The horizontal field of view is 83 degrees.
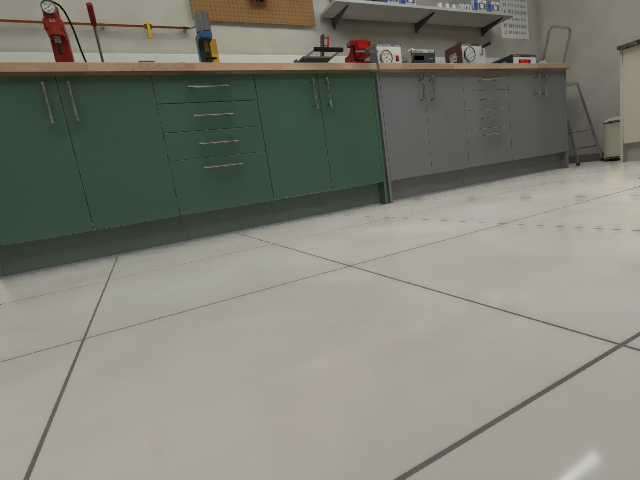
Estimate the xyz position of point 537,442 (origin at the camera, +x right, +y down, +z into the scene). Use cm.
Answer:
(17.8, 16.5, 29.7)

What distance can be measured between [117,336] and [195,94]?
1494mm

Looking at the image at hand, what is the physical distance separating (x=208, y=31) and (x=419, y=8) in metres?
1.77

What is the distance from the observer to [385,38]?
3.05m

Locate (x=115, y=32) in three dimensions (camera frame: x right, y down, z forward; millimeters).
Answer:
(-1240, -1258, 2203)

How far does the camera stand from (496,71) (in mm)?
2768

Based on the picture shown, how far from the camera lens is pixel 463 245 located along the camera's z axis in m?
0.99

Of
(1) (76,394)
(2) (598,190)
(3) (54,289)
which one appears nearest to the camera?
(1) (76,394)

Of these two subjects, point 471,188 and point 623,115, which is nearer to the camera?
point 471,188

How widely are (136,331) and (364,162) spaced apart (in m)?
1.86

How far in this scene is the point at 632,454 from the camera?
0.895 ft

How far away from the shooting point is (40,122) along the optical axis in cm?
157.1

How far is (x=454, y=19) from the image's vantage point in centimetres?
320.6

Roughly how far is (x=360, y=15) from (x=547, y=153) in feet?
6.39

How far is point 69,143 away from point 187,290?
1.17 meters

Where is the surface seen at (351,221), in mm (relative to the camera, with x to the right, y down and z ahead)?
(158, -93, 1822)

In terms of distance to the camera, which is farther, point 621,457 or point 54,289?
point 54,289

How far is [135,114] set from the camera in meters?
1.73

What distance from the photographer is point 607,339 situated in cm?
43.2

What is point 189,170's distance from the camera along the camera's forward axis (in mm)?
1856

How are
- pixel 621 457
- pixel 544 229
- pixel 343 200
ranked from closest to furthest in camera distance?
pixel 621 457, pixel 544 229, pixel 343 200

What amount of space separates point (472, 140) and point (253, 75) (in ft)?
5.53
